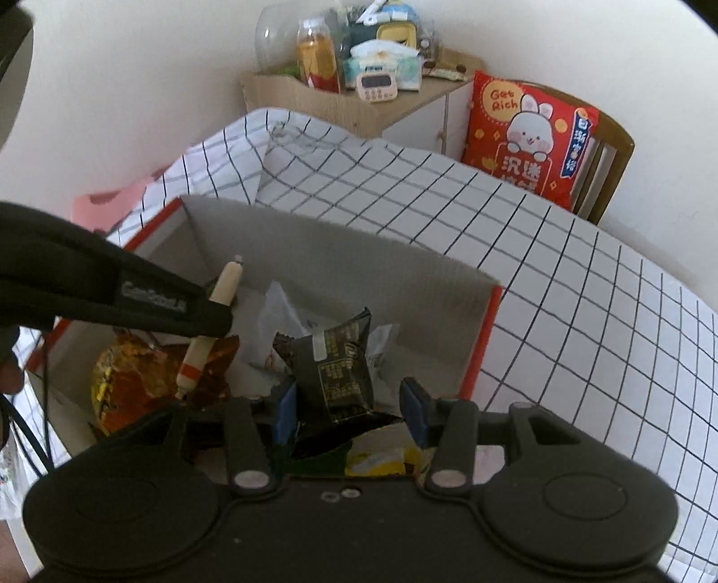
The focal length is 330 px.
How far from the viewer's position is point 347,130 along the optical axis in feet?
1.665

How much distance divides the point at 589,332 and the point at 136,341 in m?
0.384

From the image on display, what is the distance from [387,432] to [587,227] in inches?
14.47

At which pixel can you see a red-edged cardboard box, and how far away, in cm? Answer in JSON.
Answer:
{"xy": [341, 251], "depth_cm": 22.9}

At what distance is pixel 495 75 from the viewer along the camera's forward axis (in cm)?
74.1

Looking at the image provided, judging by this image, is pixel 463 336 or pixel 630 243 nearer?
pixel 463 336

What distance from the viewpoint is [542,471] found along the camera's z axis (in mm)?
54

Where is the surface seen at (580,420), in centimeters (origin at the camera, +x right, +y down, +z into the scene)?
(19.2, 9.6, 22.1)

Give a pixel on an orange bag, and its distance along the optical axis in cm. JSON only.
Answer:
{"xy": [135, 372], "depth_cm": 17.5}

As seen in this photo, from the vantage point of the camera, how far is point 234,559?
1.44 inches

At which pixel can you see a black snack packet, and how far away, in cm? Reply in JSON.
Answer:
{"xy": [337, 368], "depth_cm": 13.9}

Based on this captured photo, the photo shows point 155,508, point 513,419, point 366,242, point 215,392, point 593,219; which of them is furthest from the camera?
point 593,219

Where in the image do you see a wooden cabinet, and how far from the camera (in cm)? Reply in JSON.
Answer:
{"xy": [341, 99], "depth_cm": 47.6}

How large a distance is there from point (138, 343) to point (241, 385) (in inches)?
3.96

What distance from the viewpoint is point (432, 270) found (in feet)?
0.659

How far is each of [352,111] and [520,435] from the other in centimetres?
54.6

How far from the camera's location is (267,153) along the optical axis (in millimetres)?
439

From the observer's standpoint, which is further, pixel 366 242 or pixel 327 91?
pixel 327 91

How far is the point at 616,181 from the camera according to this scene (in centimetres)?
64.4

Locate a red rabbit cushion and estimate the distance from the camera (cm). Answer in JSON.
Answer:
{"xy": [525, 135], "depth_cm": 69.2}

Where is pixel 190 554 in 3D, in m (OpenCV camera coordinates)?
(-0.024, 0.037, 0.036)

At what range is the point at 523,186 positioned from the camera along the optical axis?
77.7 cm
